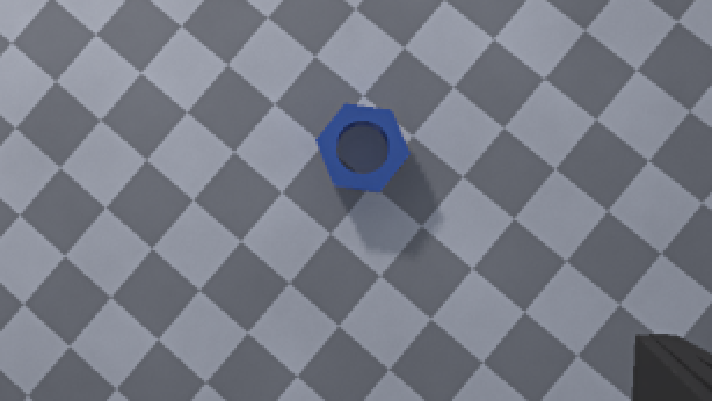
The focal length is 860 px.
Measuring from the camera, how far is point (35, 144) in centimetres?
35.1

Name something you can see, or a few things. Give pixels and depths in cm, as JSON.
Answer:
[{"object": "nut", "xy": [374, 121], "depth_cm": 33.5}]

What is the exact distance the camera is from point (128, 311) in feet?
1.15

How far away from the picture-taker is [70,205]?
35.0 centimetres

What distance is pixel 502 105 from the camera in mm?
353
